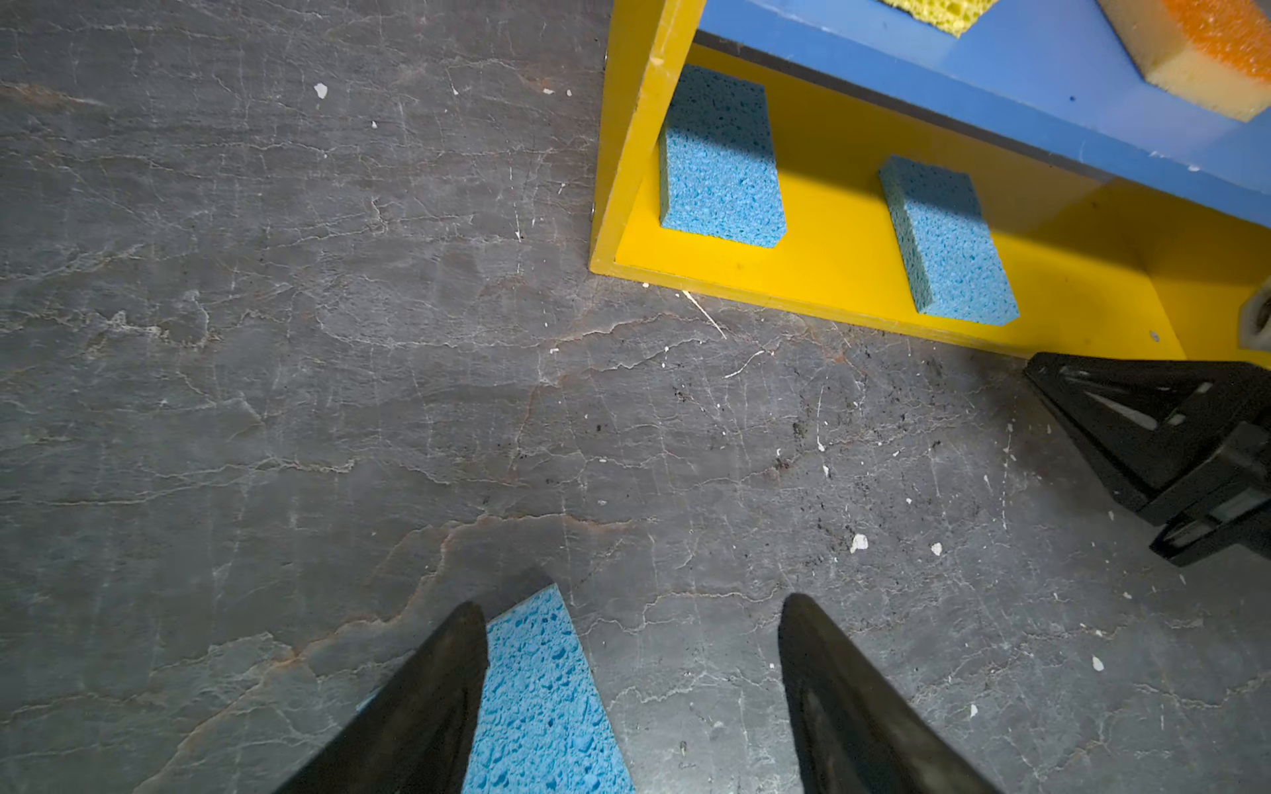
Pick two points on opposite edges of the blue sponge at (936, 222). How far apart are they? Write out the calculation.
Real size: about 12.0 cm
Opposite edges: (916, 162), (971, 321)
Apparent size = sqrt((971 - 916)^2 + (321 - 162)^2) = 168 px
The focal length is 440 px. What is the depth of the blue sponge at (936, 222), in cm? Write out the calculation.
Depth = focal length * real size / apparent size = 440 * 12.0 / 168 = 31.4 cm
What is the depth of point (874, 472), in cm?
25.8
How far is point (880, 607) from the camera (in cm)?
23.0
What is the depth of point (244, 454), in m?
0.181
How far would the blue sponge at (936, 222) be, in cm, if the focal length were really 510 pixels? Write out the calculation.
Depth = focal length * real size / apparent size = 510 * 12.0 / 168 = 36.4 cm
